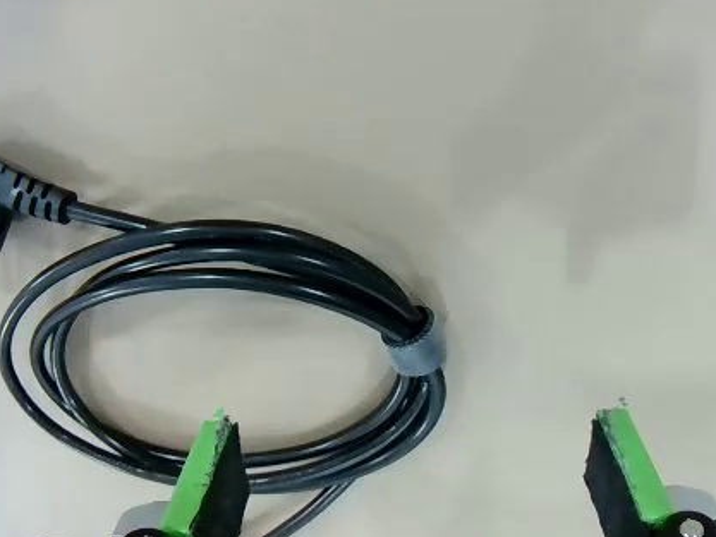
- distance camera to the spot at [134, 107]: 0.185 metres
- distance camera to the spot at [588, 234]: 0.181 metres
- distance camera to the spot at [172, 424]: 0.229 metres
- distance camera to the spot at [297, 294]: 0.177 metres
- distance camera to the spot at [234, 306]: 0.206 metres
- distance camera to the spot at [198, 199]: 0.193 metres
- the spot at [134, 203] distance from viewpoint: 0.197 metres
